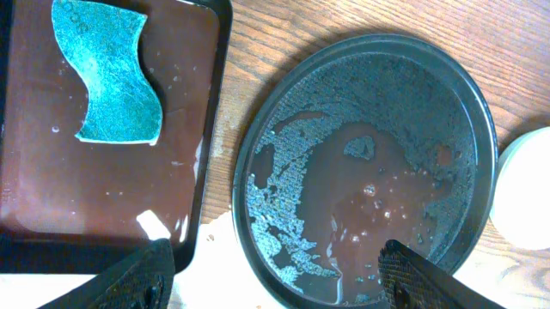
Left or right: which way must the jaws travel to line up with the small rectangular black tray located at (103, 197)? Left
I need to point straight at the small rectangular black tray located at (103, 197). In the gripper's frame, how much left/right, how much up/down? Left by 17.2 centimetres and down by 8.7 centimetres
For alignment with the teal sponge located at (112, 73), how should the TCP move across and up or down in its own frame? Left by 14.0 centimetres and up by 3.1 centimetres
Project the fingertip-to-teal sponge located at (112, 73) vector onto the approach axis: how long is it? 17.1 centimetres
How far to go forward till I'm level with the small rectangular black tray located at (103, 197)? 15.7 centimetres
